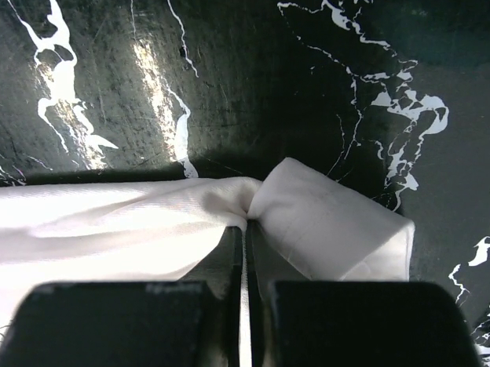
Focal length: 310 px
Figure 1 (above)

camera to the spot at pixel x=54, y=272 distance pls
Its depth is about 7 inches.
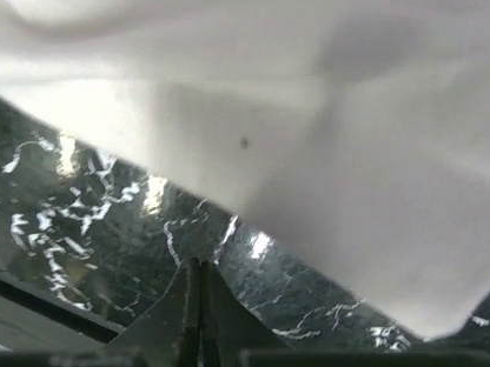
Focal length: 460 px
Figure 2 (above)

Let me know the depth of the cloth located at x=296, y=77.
It's about 4 inches away.
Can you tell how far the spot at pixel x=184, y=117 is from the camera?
The depth is 4 inches.
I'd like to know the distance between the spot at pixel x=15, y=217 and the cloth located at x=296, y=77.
They're about 8 inches apart.
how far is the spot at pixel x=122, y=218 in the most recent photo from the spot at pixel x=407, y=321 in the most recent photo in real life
About 5 inches, straight-line.
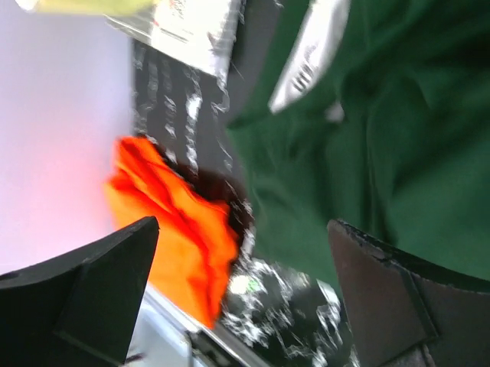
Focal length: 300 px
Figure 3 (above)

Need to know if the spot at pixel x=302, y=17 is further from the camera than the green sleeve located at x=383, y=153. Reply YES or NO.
YES
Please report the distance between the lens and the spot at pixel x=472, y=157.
About 7 inches from the camera.
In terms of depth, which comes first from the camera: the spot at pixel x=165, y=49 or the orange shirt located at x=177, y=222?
The spot at pixel x=165, y=49 is in front.
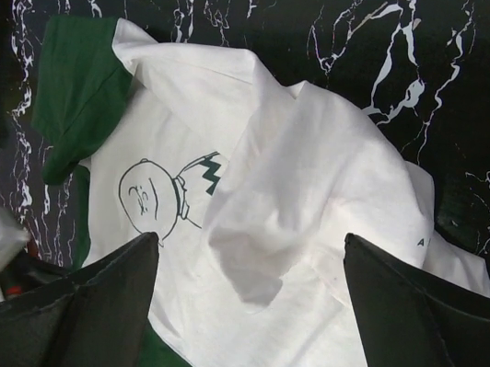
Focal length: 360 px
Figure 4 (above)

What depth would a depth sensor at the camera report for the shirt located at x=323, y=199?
Looks like 10 inches.
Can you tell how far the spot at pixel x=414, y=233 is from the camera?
About 9 inches from the camera.
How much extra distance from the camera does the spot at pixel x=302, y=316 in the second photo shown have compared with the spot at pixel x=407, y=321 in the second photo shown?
It's 4 inches deeper.
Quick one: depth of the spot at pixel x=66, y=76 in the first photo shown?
5 inches, roughly.
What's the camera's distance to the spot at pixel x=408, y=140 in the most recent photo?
Roughly 11 inches from the viewpoint.
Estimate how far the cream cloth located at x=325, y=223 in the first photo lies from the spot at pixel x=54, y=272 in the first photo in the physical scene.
My estimate is 6 inches.
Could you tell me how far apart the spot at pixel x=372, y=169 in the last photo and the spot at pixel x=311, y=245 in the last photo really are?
They're about 3 inches apart.
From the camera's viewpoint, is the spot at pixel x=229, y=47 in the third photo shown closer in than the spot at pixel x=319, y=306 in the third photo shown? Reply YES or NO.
YES
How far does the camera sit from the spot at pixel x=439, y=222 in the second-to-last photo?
About 7 inches.
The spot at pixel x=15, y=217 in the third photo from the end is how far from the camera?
Maybe 9 inches.
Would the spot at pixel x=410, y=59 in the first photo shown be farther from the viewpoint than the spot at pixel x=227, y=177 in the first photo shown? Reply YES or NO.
NO
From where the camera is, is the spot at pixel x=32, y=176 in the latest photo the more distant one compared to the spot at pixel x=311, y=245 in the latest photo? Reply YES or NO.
YES
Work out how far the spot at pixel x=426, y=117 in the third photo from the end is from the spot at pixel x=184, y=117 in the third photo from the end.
~2 inches
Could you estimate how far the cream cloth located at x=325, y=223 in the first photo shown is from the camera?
Looks like 5 inches.
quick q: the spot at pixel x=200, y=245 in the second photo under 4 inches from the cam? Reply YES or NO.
NO
